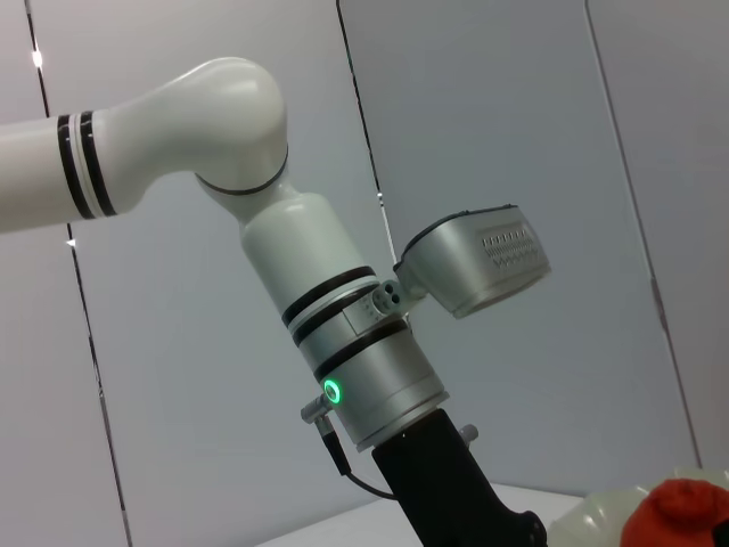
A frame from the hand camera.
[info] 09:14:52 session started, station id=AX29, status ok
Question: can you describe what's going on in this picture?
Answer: a white and silver robot arm reaches in from the left and angles down toward the bottom of the frame, with a boxy device mounted near its wrist. behind it are big pale panels with dark seams between them. there's a bright red-orange thing partly in view in the bottom right corner.

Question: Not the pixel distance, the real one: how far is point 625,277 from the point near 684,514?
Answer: Around 24.6 centimetres

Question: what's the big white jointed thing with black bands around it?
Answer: a robot arm

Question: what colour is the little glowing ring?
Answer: it's glowing green.

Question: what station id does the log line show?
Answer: AX29

